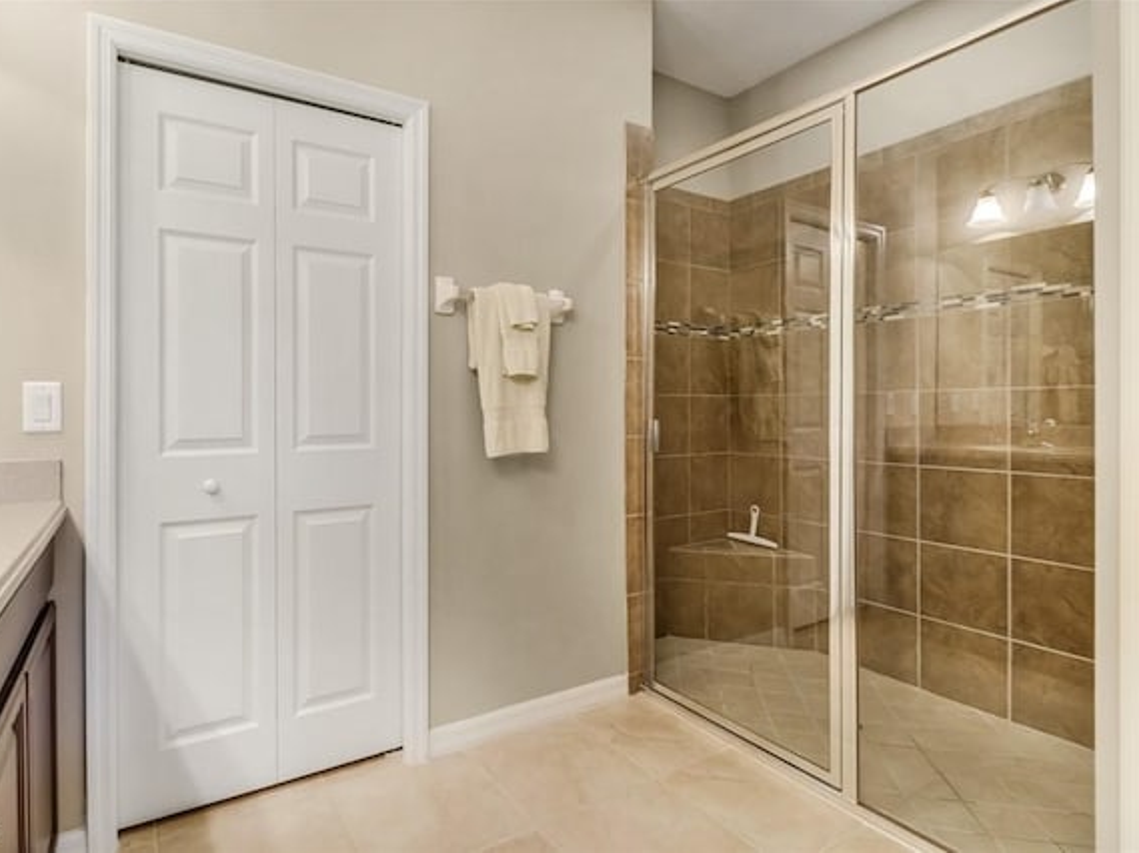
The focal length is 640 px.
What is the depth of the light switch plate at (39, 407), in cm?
153.1
